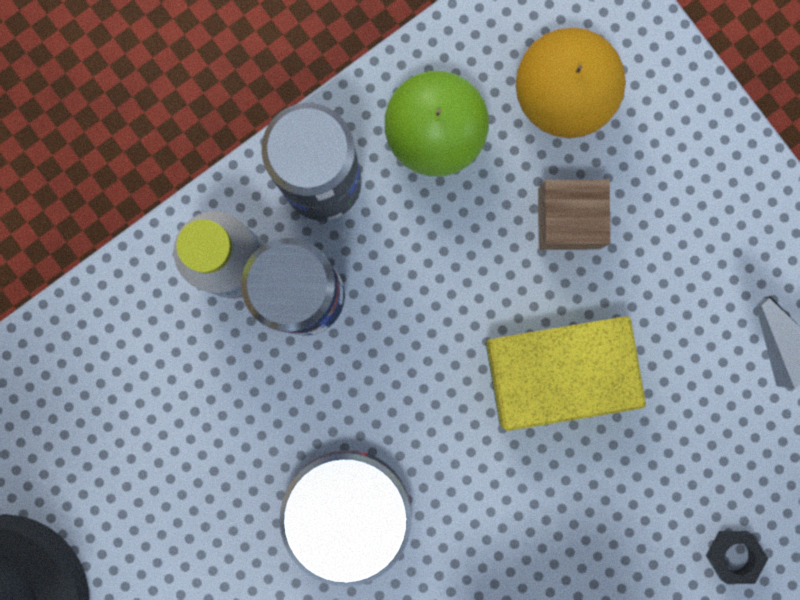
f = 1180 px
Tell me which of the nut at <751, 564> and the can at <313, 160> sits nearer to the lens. Comparing the nut at <751, 564> and the can at <313, 160>, the smaller distance from the camera belongs to the can.
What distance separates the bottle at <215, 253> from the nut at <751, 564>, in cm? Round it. Measured in 3D, the distance from the bottle at <215, 253> to the nut at <751, 564> is 41 centimetres.
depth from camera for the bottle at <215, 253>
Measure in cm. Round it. Judging by eye, the bottle at <215, 253> is 67 centimetres from the camera.
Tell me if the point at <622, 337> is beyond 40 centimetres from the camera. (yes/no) Yes.
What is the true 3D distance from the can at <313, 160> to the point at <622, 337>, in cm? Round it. The distance of the can at <313, 160> from the point at <622, 337> is about 24 centimetres.
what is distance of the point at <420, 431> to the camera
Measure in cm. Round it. The camera depth at the point at <420, 431> is 79 centimetres.
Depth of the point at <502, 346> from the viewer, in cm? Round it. Seen from the camera, the point at <502, 346> lies at a depth of 76 centimetres.
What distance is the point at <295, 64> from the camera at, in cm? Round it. In this image, the depth of the point at <295, 64> is roughly 157 centimetres.
